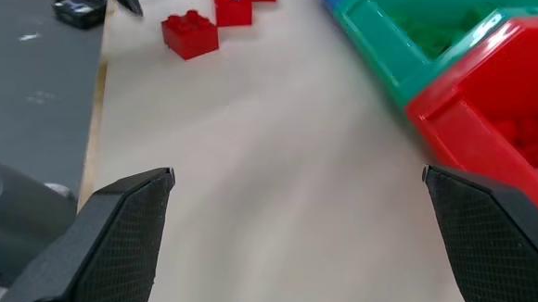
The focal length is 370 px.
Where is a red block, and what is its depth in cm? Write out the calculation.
Location: (190, 34)
Opposite edges: (165, 42), (214, 25)
Size in pixels = sqrt((214 - 165)^2 + (42 - 25)^2) = 52 px
True size ≈ 3.9 cm
Distance from the camera = focal length * true size / size in pixels = 370 * 3.9 / 52 = 27.8 cm
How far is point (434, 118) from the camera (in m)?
0.19
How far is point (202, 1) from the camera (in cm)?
34.0
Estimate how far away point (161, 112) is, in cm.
23.0
